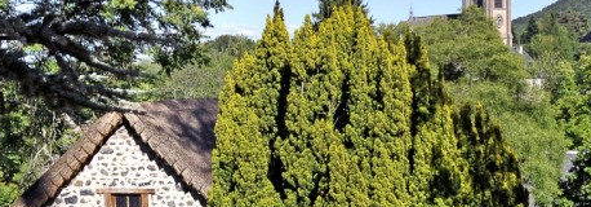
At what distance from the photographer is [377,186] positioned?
8911mm

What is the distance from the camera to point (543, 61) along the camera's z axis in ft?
181

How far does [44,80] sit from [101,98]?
287 mm

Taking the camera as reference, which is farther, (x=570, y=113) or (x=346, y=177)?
(x=570, y=113)

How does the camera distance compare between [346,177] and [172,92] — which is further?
[172,92]

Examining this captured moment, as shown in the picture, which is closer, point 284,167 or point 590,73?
point 284,167

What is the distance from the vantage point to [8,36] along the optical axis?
13.7ft

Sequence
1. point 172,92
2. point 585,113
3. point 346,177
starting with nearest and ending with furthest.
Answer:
point 346,177, point 585,113, point 172,92

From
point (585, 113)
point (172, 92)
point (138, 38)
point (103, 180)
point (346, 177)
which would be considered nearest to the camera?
point (138, 38)

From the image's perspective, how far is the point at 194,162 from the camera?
51.1 feet

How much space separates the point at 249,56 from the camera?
9.48m

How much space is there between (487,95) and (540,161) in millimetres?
7447

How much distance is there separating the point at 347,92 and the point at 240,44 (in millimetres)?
48876

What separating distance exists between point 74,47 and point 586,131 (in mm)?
21933

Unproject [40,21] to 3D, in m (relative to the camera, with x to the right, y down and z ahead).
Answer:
(-1.28, -0.41, 4.47)

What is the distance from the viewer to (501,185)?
9828mm

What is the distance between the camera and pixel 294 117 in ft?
29.8

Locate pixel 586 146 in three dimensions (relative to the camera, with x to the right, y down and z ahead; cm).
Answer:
(744, 111, 2338)

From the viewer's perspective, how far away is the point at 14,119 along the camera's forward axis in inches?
633

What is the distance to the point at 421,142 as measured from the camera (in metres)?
9.15

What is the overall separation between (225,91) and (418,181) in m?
2.22

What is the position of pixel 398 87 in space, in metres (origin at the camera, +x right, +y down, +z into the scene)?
(1.03, -0.16, 9.13)

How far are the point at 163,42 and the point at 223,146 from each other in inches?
213
